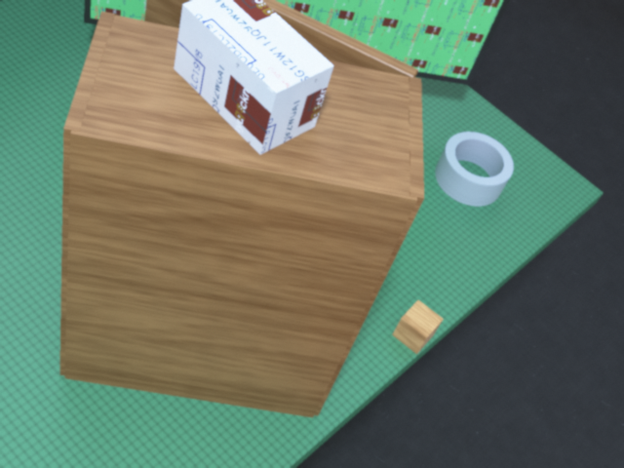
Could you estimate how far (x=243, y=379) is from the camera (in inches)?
40.85

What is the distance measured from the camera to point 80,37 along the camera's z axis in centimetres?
140.7

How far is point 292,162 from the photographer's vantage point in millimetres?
781

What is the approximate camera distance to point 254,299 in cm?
91.4

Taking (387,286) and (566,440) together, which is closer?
(387,286)

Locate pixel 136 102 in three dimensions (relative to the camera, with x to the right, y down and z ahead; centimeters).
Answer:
(-14.8, -11.1, 78.4)

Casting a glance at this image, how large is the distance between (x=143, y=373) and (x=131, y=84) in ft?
1.240

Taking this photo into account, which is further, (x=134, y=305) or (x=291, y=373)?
(x=291, y=373)

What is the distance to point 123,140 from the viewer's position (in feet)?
2.475

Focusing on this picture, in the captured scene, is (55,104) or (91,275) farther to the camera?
(55,104)

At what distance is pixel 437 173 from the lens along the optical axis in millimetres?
1385

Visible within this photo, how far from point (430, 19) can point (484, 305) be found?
89.1cm

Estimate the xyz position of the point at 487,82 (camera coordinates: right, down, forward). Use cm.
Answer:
(47.6, -41.2, 251.5)

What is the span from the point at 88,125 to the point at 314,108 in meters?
0.188

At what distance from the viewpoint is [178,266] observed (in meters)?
0.879

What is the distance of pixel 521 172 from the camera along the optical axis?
143.8cm

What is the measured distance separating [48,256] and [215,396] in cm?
28.3

